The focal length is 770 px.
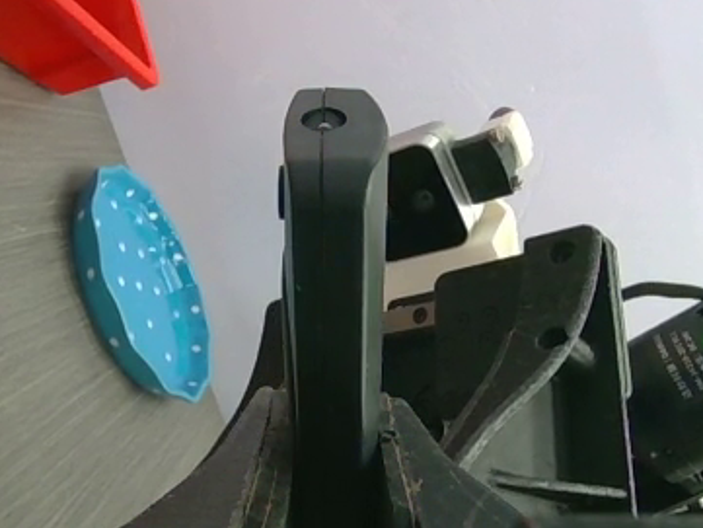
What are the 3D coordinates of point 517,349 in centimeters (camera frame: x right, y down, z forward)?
(4.3, 2.3, 19.9)

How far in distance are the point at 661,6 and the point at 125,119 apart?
20.22 inches

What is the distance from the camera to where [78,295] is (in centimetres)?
52.7

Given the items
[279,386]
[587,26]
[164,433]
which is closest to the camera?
[279,386]

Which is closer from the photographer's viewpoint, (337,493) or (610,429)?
(337,493)

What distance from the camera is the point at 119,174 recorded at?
620 mm

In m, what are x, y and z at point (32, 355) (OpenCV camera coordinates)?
(-0.185, 0.053, 0.440)

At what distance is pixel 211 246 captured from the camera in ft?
2.47

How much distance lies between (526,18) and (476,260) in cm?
51.9

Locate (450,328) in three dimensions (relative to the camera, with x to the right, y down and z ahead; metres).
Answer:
(0.032, 0.021, 0.246)

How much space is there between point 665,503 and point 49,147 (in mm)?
474

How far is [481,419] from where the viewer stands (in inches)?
6.87

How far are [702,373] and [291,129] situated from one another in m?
0.22

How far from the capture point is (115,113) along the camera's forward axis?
742mm

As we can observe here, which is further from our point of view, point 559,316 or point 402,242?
point 402,242

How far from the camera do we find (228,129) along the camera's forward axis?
29.20 inches

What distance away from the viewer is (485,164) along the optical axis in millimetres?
271

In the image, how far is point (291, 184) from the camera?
8.8 centimetres

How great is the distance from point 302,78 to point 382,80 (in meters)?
0.07

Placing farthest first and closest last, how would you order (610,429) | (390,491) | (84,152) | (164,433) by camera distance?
1. (84,152)
2. (164,433)
3. (610,429)
4. (390,491)

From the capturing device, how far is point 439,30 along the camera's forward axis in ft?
2.39

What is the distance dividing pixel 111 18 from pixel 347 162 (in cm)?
58.4

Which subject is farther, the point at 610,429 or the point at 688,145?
the point at 688,145
